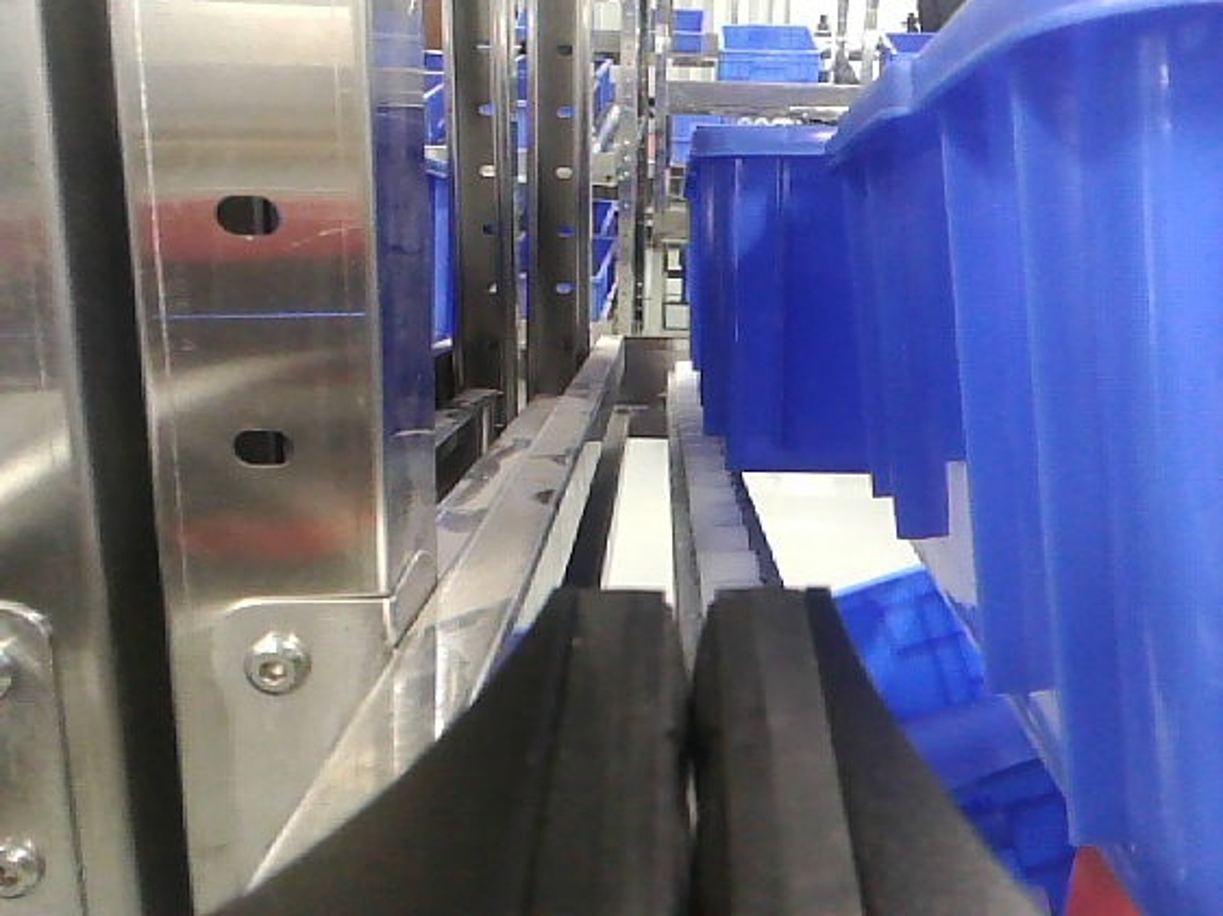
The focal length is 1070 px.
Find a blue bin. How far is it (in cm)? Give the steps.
Location: (775, 355)
Opposite edges: (757, 127), (785, 469)
Span in the image = sqrt((785 - 757)**2 + (469 - 127)**2) = 343 px
Physical span ~ 17.0 cm
Depth = focal length * physical span / span in the image = 1070 * 17.0 / 343 = 53.0 cm
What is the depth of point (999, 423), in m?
0.24
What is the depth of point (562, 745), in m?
0.08
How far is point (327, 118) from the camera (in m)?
0.22
